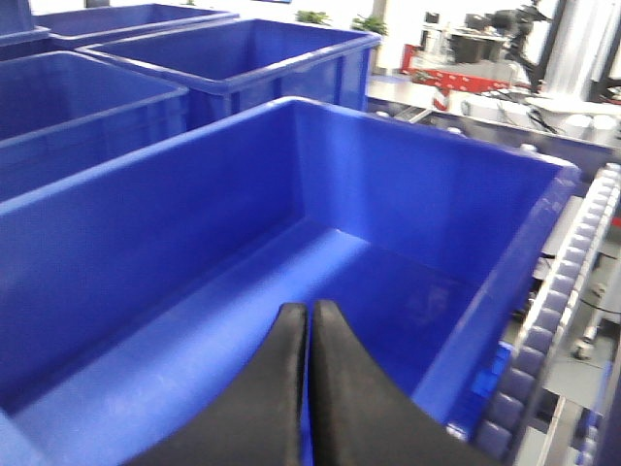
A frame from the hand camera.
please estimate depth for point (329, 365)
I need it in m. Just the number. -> 0.091
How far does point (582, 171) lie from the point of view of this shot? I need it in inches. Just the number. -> 35.4
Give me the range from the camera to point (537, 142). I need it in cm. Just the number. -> 93.9
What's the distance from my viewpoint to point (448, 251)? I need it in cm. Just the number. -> 56.3
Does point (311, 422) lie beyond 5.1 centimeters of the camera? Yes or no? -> Yes
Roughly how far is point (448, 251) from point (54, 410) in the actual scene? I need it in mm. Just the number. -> 429
